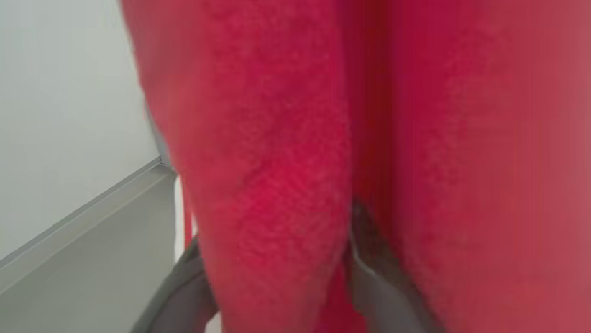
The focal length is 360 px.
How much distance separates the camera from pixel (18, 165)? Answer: About 25 in.
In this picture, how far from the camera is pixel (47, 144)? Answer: About 27 in.
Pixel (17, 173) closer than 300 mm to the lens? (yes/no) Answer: No.
